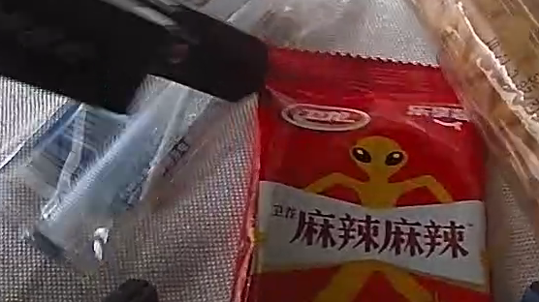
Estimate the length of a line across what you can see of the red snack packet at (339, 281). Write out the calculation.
Real size ≈ 5.6 cm
Edges: (239, 270), (490, 300)
Size in pixels = √((490 − 239)² + (300 − 270)²) = 253 px
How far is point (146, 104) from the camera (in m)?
0.20
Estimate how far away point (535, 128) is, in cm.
16.1
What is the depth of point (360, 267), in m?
0.16
